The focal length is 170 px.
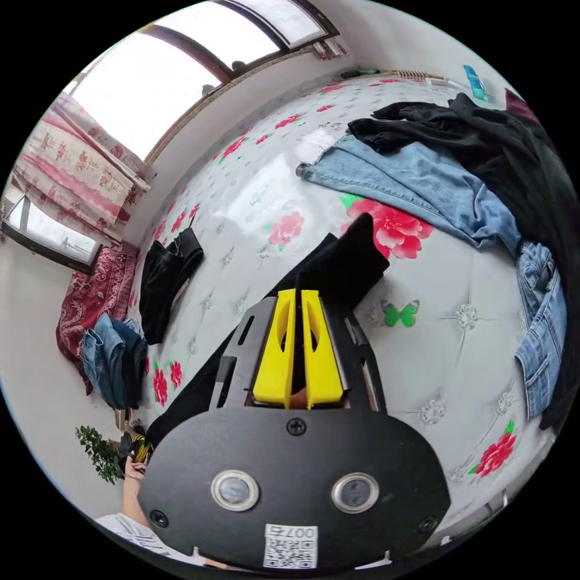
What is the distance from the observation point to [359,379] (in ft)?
0.205

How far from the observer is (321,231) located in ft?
0.811

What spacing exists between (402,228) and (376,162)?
0.153 m

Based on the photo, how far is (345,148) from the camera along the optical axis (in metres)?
0.268

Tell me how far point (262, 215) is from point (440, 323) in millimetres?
354

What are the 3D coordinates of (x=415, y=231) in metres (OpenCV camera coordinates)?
(0.161, -0.083, 0.177)

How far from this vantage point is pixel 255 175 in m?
0.412

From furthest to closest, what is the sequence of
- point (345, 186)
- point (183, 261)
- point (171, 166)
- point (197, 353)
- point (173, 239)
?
point (171, 166)
point (173, 239)
point (183, 261)
point (197, 353)
point (345, 186)

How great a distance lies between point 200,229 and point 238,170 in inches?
10.23

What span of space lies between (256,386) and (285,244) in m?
0.245

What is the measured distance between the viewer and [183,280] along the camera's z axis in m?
0.401

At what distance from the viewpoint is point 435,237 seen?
6.40 inches

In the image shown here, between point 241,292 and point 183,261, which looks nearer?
point 241,292

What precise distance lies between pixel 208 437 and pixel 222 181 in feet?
2.364

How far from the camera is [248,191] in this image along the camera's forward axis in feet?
1.310

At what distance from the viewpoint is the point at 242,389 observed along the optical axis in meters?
0.060

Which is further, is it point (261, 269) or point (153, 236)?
point (153, 236)

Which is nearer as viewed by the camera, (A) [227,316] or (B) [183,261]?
(A) [227,316]

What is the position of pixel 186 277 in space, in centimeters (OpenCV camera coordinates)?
(-28.3, -4.8, 40.5)

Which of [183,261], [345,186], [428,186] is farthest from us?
[183,261]

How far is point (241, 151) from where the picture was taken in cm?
56.2

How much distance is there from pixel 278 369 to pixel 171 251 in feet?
1.791

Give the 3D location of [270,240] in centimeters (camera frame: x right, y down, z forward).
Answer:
(-3.8, -9.9, 29.5)
